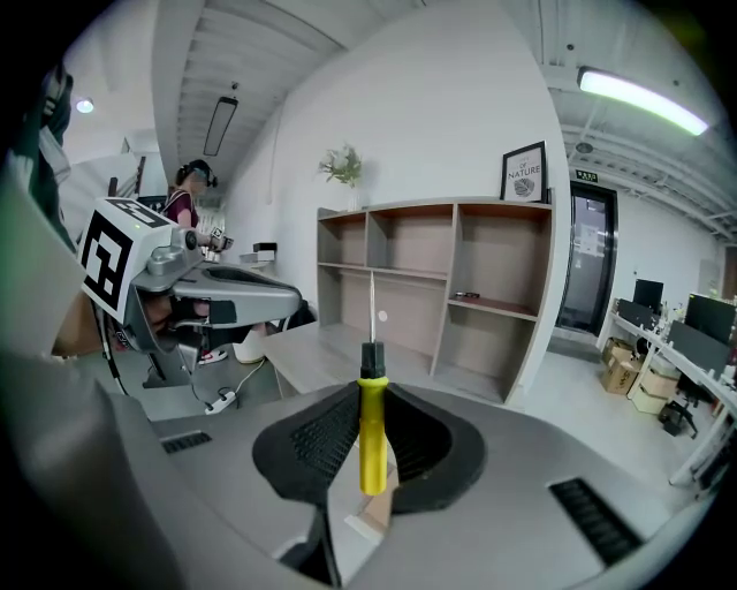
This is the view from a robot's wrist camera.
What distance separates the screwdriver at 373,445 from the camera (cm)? Around 10.0 centimetres.
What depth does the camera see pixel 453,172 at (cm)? Estimated at 50.8 centimetres.
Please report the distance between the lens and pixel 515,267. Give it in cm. The camera is 45.6 centimetres from pixel 515,267.
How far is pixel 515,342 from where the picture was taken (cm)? Pixel 515,342 sits about 48.2 centimetres away.
